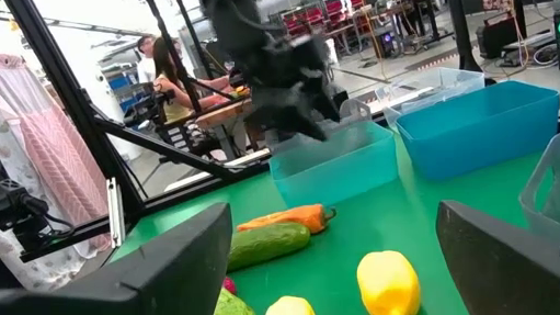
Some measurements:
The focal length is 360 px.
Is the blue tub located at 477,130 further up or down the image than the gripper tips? up
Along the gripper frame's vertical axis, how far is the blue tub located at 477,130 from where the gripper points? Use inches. down: 2.8 in
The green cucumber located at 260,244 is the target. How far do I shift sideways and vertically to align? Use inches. left: 2.2 in, then down: 7.9 in
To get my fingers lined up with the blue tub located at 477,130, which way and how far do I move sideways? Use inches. right: 9.1 in
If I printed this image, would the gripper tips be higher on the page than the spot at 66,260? yes
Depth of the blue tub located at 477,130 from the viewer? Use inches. roughly 18.9 in
